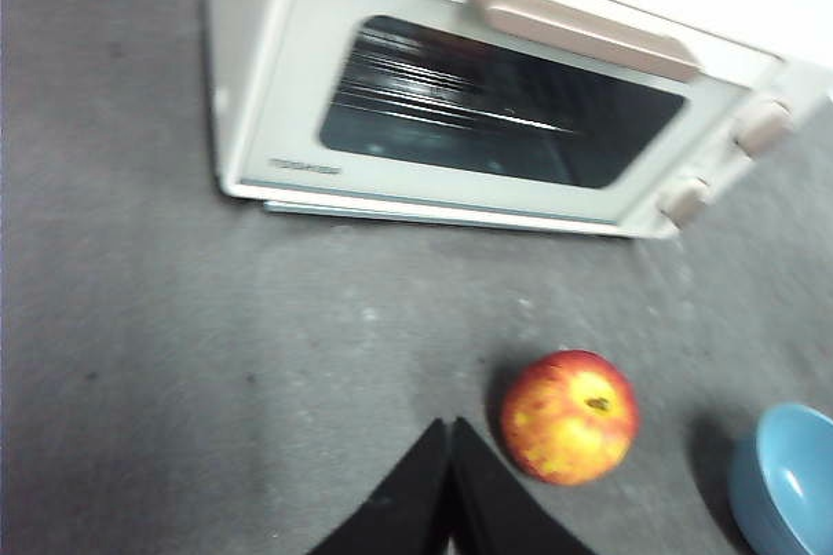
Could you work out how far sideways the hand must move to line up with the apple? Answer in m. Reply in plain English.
Centering the tool tip on the apple calls for a sideways translation of 0.064 m right.
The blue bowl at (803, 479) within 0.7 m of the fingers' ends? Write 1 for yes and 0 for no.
1
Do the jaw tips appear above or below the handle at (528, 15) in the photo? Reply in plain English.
The jaw tips appear below the handle at (528, 15) in the photo.
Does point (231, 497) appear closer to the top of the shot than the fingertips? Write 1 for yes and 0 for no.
0.
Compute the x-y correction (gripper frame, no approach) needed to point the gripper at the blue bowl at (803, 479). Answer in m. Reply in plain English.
To line the gripper up with the blue bowl at (803, 479) in its own frame, it should move 0.254 m right and 0.221 m down.
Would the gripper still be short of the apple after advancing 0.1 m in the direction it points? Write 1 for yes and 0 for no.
1
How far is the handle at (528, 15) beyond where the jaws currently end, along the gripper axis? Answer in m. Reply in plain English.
The along-axis distance from the fingertips to the handle works out to 0.195 m.
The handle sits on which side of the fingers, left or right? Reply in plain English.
The lateral correction needed for the handle is to the right.
